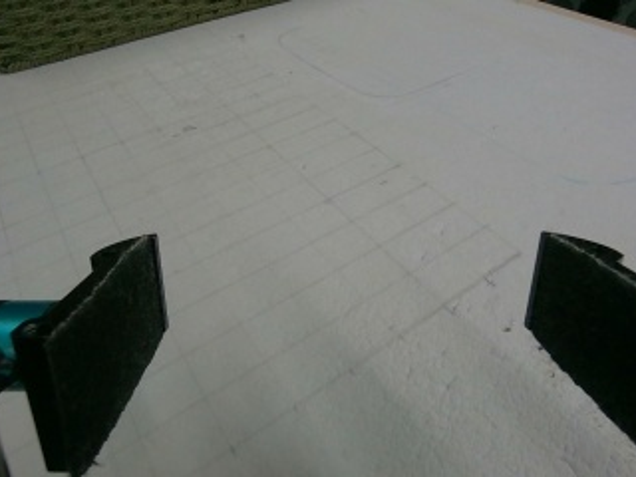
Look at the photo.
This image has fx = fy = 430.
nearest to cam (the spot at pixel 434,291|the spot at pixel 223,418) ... The spot at pixel 223,418.
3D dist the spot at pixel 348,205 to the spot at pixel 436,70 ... 16 cm.
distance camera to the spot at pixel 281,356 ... 16 cm.
